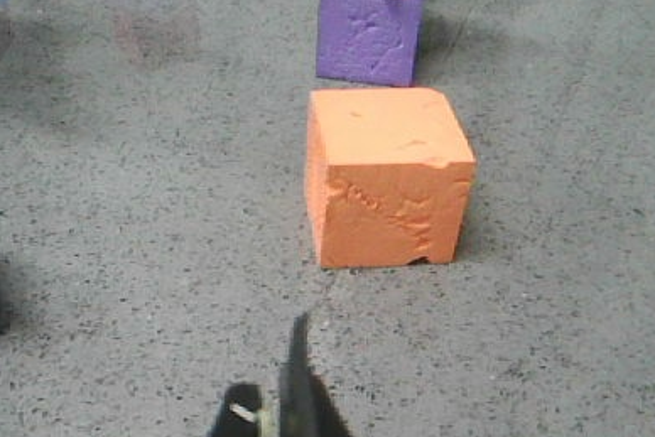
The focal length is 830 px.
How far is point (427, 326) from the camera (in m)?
0.355
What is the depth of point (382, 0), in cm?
47.2
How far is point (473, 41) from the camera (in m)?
0.554
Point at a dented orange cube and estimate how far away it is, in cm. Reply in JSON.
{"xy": [392, 164], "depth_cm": 34.4}
